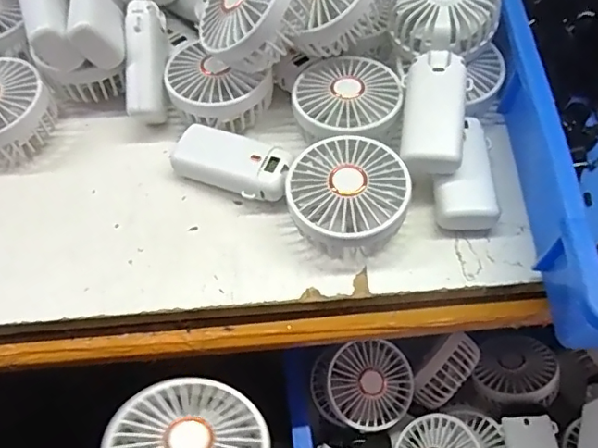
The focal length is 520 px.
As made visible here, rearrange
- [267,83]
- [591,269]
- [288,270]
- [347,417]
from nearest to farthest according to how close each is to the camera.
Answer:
[591,269] < [288,270] < [267,83] < [347,417]

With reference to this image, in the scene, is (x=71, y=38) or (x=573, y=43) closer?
(x=71, y=38)

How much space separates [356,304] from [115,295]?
171mm

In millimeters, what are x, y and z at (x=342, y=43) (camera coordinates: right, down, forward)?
(36, -149, 435)

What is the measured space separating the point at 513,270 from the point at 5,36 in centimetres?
45.6

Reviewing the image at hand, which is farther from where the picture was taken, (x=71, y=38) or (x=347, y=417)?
(x=347, y=417)

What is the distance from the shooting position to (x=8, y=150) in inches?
16.58

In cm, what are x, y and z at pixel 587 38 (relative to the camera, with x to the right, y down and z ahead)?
(24.0, -15.5, 43.7)

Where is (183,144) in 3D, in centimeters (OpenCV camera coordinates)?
(-9.0, -6.2, 41.1)

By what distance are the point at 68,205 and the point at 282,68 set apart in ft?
0.68

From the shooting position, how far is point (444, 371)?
540 millimetres

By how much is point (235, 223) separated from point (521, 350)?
1.174ft

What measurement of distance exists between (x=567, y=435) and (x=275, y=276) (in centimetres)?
37.5

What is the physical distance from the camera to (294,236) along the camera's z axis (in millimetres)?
393

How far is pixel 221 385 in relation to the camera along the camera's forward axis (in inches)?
12.45

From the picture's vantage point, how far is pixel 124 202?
16.07 inches

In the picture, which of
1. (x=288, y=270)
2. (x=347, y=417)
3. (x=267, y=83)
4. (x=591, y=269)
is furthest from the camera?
(x=347, y=417)

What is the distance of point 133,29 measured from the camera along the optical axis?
40.8 centimetres

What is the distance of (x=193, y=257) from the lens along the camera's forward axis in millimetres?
384

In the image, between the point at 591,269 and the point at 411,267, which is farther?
the point at 411,267

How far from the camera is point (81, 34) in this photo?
15.10 inches

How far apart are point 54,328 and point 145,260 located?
7.7cm

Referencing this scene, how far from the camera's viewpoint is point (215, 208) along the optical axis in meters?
0.41
